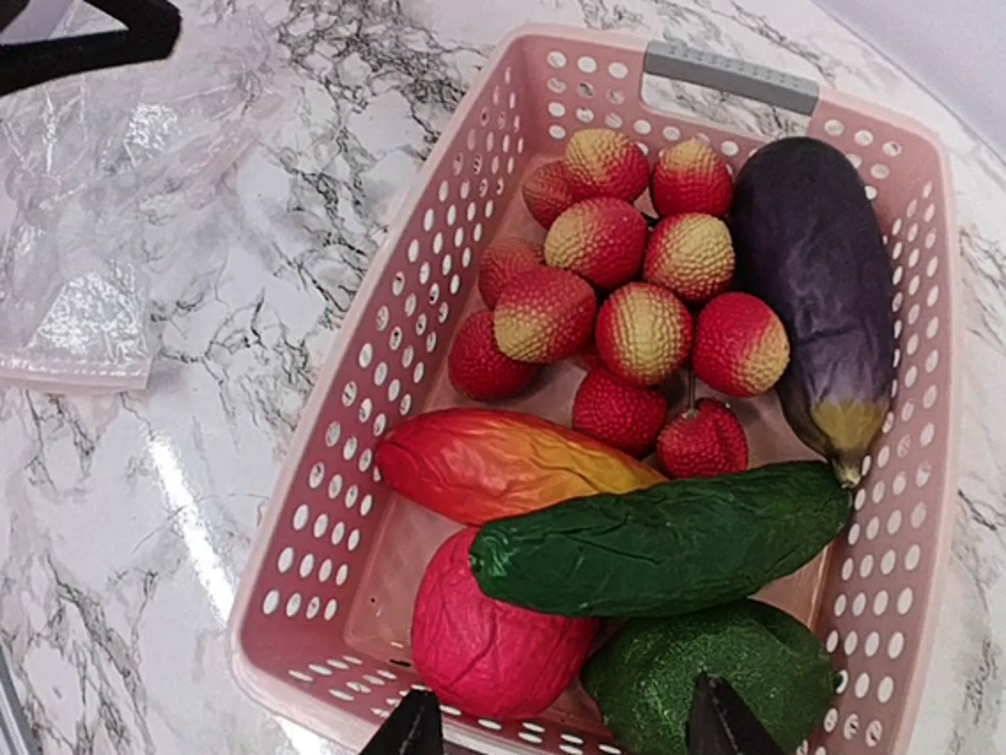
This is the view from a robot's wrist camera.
Operator: Ignore everything else; how wide is the green cucumber at (665, 543)? A rough figure will do.
Robot: 4 cm
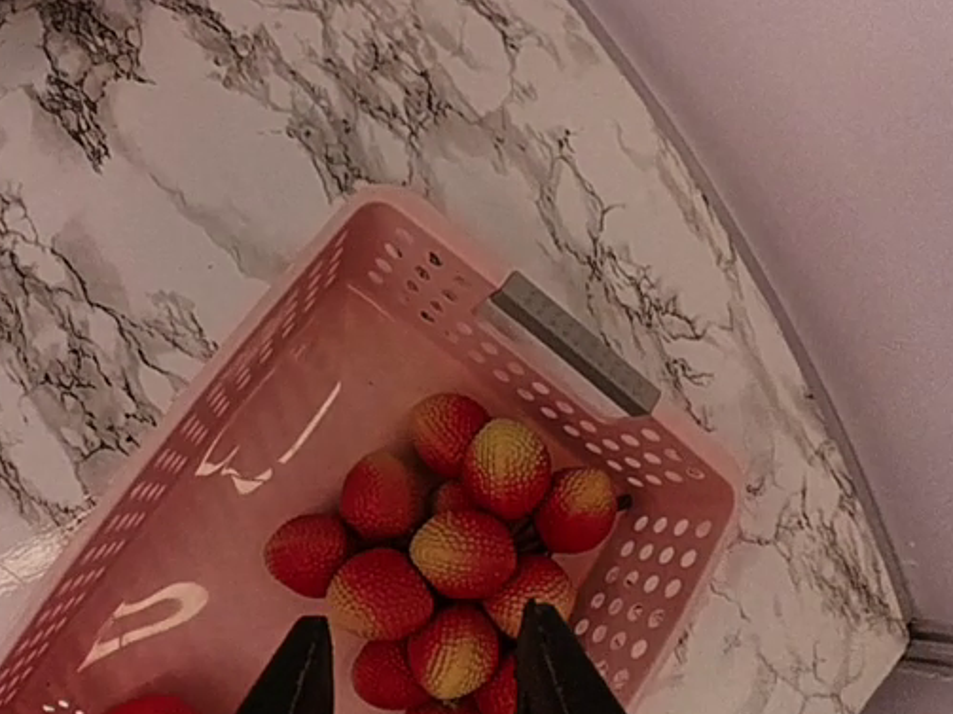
Operator: Ignore everything else; how wide is the red-yellow fruit at (465, 552)? A rough figure will do.
Robot: 4 cm
